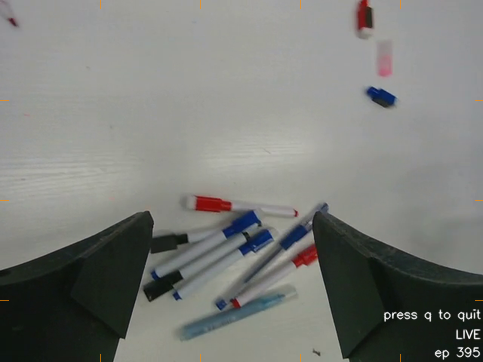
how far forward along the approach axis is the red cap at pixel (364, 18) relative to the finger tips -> 10.4 inches.
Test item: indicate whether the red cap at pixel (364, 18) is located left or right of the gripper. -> Right.
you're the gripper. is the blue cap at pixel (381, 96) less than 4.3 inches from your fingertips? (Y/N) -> N.
